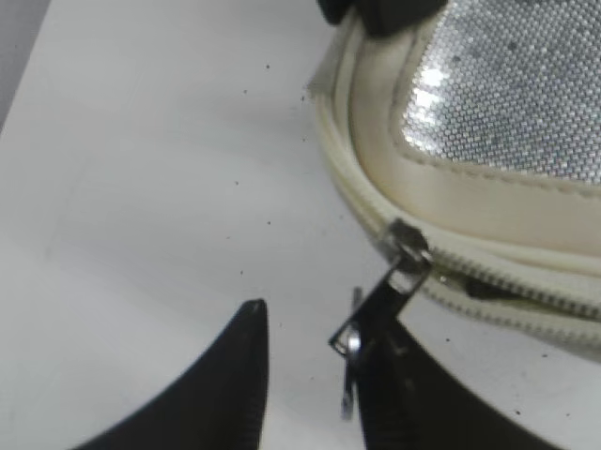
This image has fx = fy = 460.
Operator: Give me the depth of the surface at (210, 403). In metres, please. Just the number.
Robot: 0.07
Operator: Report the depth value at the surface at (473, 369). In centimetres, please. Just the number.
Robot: 22
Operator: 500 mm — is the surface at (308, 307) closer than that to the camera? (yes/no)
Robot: yes
